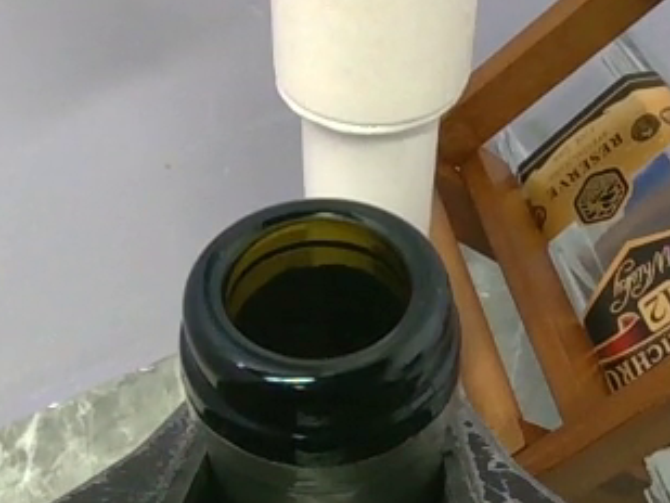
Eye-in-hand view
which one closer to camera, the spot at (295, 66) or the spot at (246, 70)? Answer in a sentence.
That's the spot at (295, 66).

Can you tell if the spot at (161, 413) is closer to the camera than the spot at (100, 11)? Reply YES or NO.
NO

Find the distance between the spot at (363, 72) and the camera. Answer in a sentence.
The depth is 14.8 centimeters.

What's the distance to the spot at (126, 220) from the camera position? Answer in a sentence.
That's 40.0 centimeters.

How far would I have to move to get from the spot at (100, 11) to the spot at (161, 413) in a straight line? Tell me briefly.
Around 18.4 centimeters.

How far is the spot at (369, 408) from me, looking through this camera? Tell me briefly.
9.2 centimeters, roughly.

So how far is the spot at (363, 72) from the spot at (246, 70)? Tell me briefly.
Close to 24.0 centimeters.

